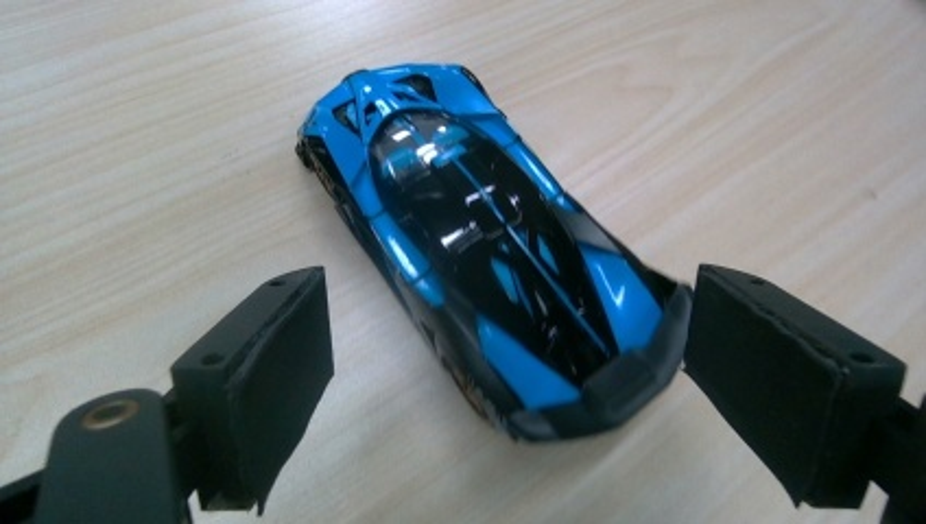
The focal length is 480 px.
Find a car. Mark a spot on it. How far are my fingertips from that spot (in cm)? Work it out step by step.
Where the fingertips would meet: at (503, 293), depth ≈ 11.4 cm
Car: at (551, 322), depth ≈ 13.4 cm
Ahead = object depth − fingertip depth = 13.4 − 11.4 = 2.0 cm
Right of the fingertips ≈ 1.5 cm
Down from the fingertips ≈ 0.9 cm
Total distance = √(ahead² + right² + down²) = √(2.0² + 1.5² + 0.9²) = 2.7 cm
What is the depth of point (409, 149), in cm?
15.0
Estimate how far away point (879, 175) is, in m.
0.207
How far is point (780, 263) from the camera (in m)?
0.184
